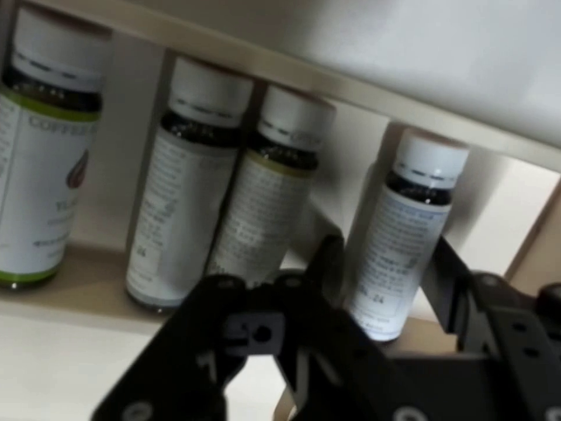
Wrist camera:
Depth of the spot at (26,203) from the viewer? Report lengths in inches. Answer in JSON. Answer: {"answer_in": 5.0}
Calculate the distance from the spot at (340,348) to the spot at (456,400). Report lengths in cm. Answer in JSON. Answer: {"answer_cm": 2.4}
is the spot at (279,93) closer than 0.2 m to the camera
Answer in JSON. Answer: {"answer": true}
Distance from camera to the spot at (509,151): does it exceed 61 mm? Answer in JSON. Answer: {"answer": true}
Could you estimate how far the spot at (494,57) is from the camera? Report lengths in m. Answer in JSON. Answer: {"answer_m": 0.141}
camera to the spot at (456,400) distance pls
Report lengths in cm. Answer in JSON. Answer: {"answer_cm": 8.2}
